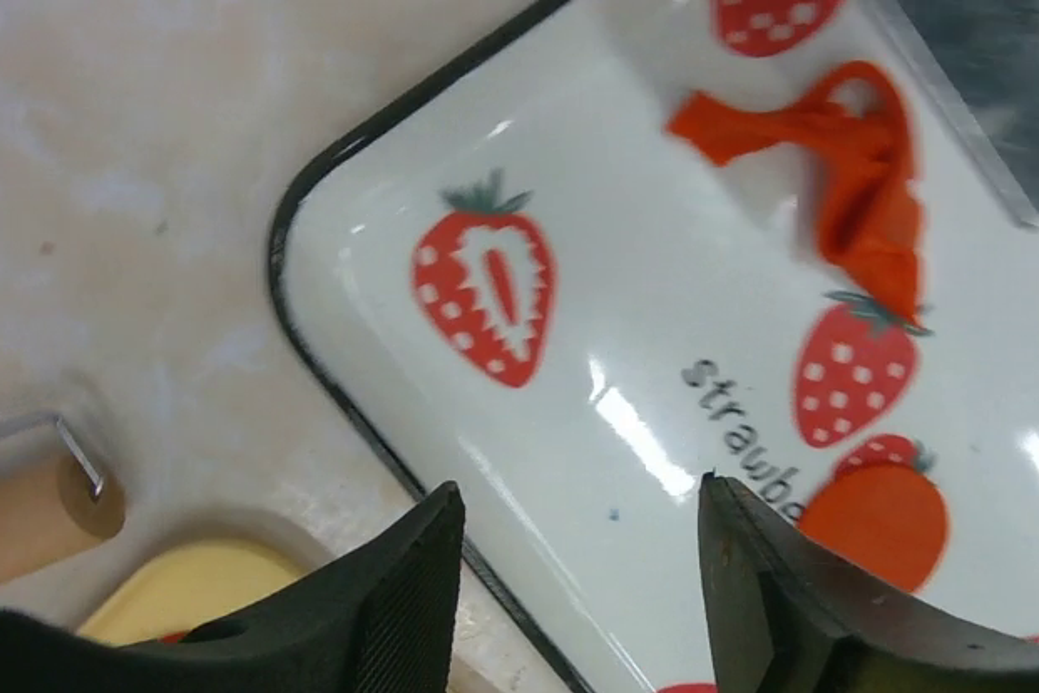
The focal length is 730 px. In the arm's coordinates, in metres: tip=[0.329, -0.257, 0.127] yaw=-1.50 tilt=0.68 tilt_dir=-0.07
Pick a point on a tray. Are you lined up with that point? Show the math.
Tray: pixel (576, 352)
Going straight down, the gripper lands at: (556, 399)
Gap right in the picture ≈ 0.007 m
Gap up in the picture ≈ 0.017 m
Picture right, in the arm's axes = (cos(yaw), sin(yaw)) = (cos(-1.50), sin(-1.50)) = (0.071, -0.997)
Picture up, in the arm's axes = (-sin(yaw), cos(yaw)) = (0.997, 0.071)
Move = gap right * picture right + gap up * picture up = 0.007 * (0.071, -0.997) + 0.017 * (0.997, 0.071) = (0.017, -0.006) m
New position = tip + move = (0.329, -0.257) + (0.017, -0.006) = (0.346, -0.263) m
Length of the move = sqrt(0.017^2 + (-0.006)^2) = 0.018 m
Lined up (within 0.02 m)? 0.018 < 0.02, so yes
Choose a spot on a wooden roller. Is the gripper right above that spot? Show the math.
Wooden roller: pixel (29, 519)
Going straight down, the gripper lands at: (556, 399)
Gap right in the picture ≈ -0.159 m
Gap up in the picture ≈ -0.029 m
Picture right, in the arm's axes = (cos(yaw), sin(yaw)) = (cos(-1.50), sin(-1.50)) = (0.071, -0.997)
Picture up, in the arm's axes = (-sin(yaw), cos(yaw)) = (0.997, 0.071)
Move = gap right * picture right + gap up * picture up = -0.159 * (0.071, -0.997) + (-0.029) * (0.997, 0.071) = (-0.040, 0.156) m
New position = tip + move = (0.329, -0.257) + (-0.040, 0.156) = (0.289, -0.101) m
Length of the move = sqrt((-0.040)^2 + 0.156^2) = 0.161 m
Lined up (within 0.02 m)? 0.161 >= 0.02, so no
